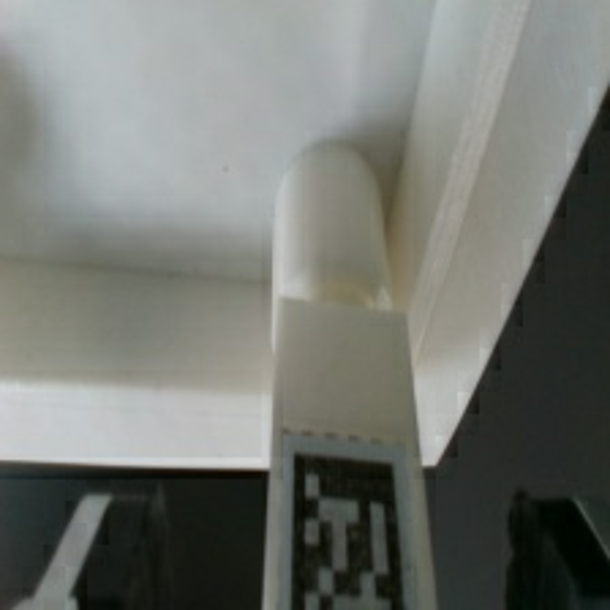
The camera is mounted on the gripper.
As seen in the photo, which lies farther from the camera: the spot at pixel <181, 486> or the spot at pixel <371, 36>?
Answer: The spot at pixel <181, 486> sits farther back.
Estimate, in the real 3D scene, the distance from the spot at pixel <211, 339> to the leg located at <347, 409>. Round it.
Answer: roughly 0.06 metres
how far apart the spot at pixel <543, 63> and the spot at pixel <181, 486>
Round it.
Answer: approx 0.19 metres
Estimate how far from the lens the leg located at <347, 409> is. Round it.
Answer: Roughly 0.09 metres from the viewpoint.
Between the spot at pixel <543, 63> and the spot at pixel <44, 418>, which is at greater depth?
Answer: The spot at pixel <44, 418> lies farther out.
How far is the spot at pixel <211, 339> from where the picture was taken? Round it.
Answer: The spot at pixel <211, 339> sits about 0.13 metres away.
